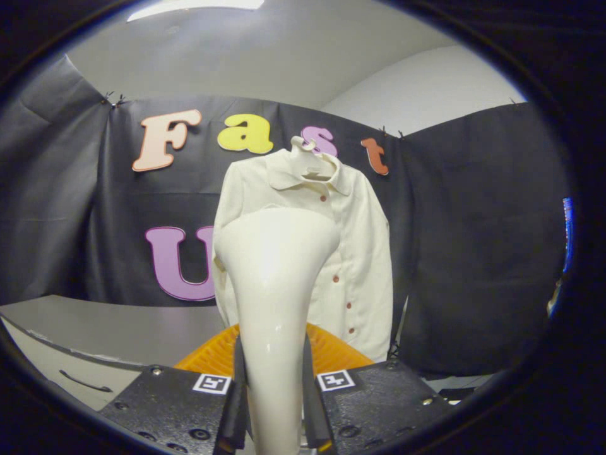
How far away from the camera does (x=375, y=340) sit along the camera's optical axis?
406mm

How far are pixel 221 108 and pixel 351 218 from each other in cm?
78.0

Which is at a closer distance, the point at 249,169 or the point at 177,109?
the point at 249,169

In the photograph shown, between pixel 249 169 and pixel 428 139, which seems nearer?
pixel 249 169

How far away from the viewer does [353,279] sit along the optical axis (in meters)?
0.43

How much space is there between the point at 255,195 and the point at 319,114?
88.1 centimetres

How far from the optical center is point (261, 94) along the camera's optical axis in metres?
1.80

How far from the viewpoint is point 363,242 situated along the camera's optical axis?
1.541ft

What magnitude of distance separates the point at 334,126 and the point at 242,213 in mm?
913

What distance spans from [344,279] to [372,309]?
124mm

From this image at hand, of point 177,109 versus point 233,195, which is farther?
point 177,109

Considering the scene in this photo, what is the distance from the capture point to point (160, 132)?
0.56 m

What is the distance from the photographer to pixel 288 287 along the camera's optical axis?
0.373ft

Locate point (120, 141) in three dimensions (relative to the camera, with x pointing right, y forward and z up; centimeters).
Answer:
(-66.0, 47.6, 39.2)

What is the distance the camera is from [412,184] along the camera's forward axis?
117.5 cm

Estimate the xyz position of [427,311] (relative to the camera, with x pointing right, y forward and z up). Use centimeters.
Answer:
(73.3, 93.7, -52.5)

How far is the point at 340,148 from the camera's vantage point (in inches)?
37.97

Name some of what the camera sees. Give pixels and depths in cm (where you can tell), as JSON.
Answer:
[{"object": "shirt", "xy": [346, 253], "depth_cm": 44.3}, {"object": "black cloth wall", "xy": [55, 208]}, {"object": "strip light", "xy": [194, 1]}, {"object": "pale hanger", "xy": [311, 158]}]
